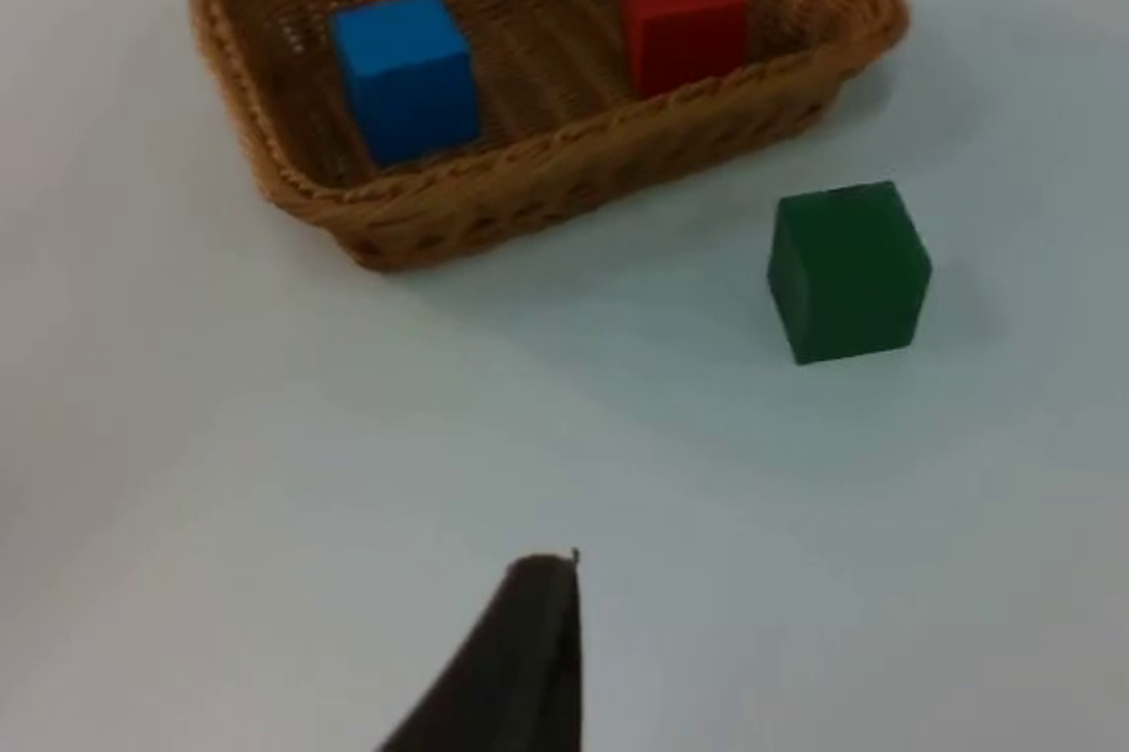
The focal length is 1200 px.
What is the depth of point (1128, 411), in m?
0.469
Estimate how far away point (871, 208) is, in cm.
47.0
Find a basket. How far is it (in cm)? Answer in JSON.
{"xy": [535, 190], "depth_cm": 50.3}
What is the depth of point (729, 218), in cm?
53.9
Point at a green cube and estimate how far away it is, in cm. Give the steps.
Pixel: (849, 273)
Edges: (835, 190), (862, 354)
Size in pixels = sqrt((862 - 835)^2 + (354 - 190)^2) = 166 px
Physical size: about 6.6 cm
Distance from the camera = focal length * physical size / size in pixels = 1200 * 6.6 / 166 = 47.7 cm
